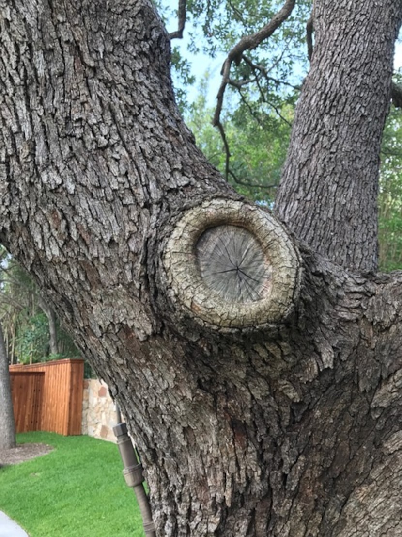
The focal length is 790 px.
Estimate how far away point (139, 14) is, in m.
1.440
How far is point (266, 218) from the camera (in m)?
1.362
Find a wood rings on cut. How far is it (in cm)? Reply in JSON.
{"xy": [232, 266], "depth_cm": 135.1}
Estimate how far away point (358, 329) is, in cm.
138.5
